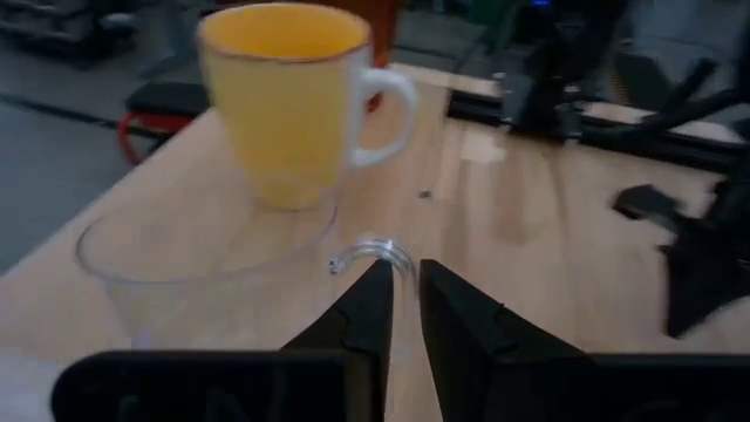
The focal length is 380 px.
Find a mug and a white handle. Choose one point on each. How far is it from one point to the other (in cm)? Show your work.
Mug: pixel (293, 81), depth ~ 17.2 cm
White handle: pixel (381, 80), depth ~ 20.5 cm
Offset across the image ~ 4.2 cm
Depth offset = 20.5 - 17.2 = 3.3 cm
Total distance = sqrt(offset across the image**2 + depth offset**2) = sqrt(4.2**2 + 3.3**2) = 5.3 cm
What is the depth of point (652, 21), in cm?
362.6
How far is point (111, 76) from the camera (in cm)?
251.9
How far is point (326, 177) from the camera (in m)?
0.231
